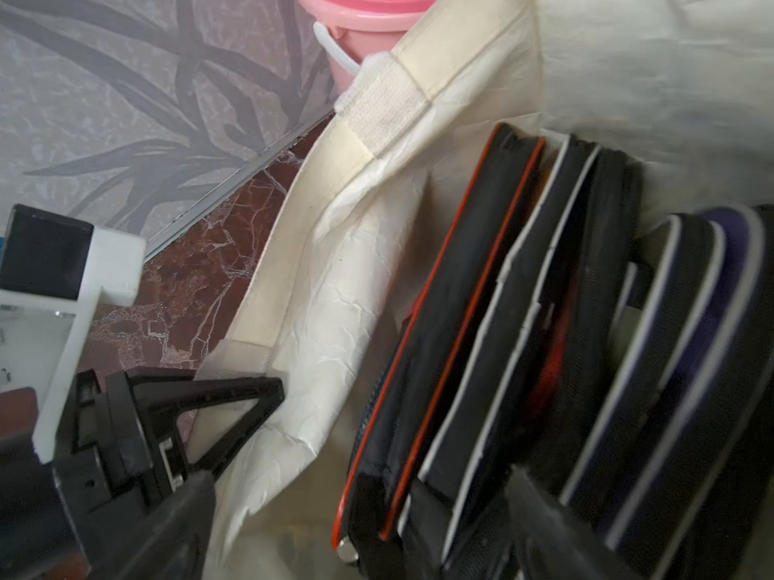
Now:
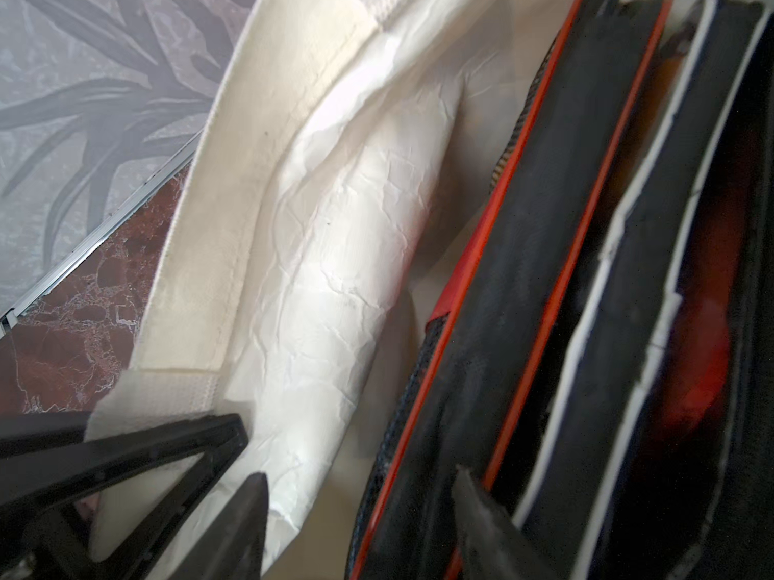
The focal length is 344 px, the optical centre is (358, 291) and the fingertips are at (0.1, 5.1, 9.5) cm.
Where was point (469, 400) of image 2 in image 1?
[425, 355]
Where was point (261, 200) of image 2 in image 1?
[304, 242]
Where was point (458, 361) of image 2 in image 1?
[419, 335]
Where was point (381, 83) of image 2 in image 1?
[376, 183]
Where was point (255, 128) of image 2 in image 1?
[305, 204]
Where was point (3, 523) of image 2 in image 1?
[166, 411]
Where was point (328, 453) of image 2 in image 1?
[336, 405]
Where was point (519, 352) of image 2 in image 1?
[452, 330]
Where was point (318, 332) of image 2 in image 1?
[332, 327]
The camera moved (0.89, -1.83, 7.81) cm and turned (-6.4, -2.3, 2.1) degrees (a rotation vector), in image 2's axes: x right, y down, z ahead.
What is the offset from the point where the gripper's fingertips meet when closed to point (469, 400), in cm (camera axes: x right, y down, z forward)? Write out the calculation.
In image 1: (425, 355)
Lens distortion: small
With the camera's turn undone = (425, 355) rotated by (6.4, 2.3, -2.1) degrees = (440, 314)
Shift in y = 314 − 400 = -86 px
Pixels from centre = 314 − 291 = 23 px
Depth = (focal length × move down − pixels from centre × move ahead) / shift = (344 × (-1.83) − 23 × 7.81) / (-86) = (-629.52 − 179.63) / (-86) = -809.15 / (-86) = 9.4 cm
Right of the camera ≈ 3.0 cm
Down from the camera ≈ 2.8 cm
Offset = (right, down, depth) − fingertips = (3.0, 2.8, 9.4) − (0.1, 5.1, 9.5) = (2.9, -2.3, -0.1) cm
If I closed now, would that point be between the fingertips? no
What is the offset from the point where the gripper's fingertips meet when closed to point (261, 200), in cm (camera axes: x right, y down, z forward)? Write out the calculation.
In image 1: (304, 242)
Lens distortion: small
With the camera's turn undone = (304, 242) rotated by (6.4, 2.3, -2.1) degrees = (315, 204)
Shift in x = 315 − 261 = 54 px
Pixels from centre = 315 − 358 = -43 px
Depth = (focal length × move right − pixels from centre × move ahead) / shift = (344 × 0.89 − (-43) × 7.81) / 54 = (306.16 − (-335.83)) / 54 = 641.99 / 54 = 11.9 cm
Right of the camera ≈ -3.3 cm
Down from the camera ≈ -3.0 cm
Offset = (right, down, depth) − fingertips = (-3.3, -3.0, 11.9) − (0.1, 5.1, 9.5) = (-3.4, -8.1, 2.4) cm
If I closed now, would that point be between the fingertips? no
